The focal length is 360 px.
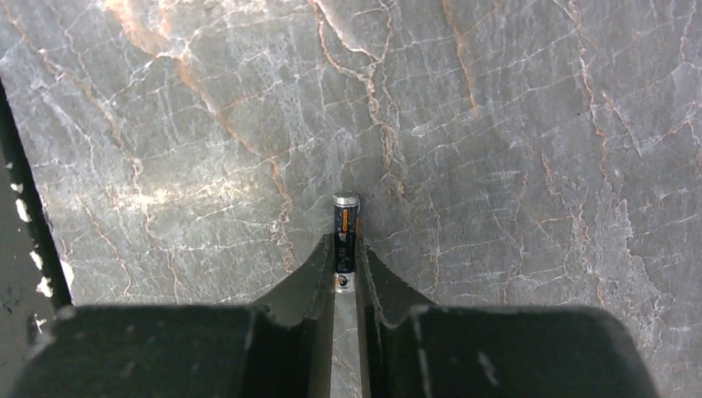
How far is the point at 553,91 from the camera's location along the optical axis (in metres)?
0.15

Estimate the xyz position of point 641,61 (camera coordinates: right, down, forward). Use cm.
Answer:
(12.0, -5.7, 14.6)

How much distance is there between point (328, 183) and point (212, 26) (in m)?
0.07

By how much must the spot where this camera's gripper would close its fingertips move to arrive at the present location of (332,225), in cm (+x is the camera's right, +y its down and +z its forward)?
(-0.6, -0.6, 0.2)

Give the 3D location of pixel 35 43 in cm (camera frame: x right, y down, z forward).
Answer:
(-10.9, -5.4, 12.3)

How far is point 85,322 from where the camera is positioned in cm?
3.3

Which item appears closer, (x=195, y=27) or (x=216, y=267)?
(x=195, y=27)

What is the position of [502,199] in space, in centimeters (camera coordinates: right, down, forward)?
(6.7, 0.0, 15.6)

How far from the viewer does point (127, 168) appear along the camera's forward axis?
0.14m

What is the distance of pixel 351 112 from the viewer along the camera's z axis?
0.14 metres

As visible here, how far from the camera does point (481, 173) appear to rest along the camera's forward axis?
15.2cm

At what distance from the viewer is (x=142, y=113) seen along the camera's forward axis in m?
0.13

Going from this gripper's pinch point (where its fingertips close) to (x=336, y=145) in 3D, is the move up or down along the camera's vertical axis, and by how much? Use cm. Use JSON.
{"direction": "up", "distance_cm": 3.9}

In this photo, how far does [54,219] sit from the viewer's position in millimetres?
140

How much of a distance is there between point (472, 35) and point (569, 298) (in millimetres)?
132

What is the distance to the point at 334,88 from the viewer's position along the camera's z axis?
137 mm

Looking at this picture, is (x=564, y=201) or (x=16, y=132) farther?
(x=564, y=201)

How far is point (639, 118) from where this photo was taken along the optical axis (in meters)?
0.15

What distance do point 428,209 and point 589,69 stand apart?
0.284 feet

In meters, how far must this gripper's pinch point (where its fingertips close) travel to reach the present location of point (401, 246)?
0.03

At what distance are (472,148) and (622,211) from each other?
81 millimetres

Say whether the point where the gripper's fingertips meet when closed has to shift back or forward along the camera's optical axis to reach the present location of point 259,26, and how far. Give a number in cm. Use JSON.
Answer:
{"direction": "back", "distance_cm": 2.1}

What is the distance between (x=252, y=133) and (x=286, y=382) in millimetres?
102

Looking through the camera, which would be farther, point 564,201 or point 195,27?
point 564,201

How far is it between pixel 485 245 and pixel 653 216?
0.270ft
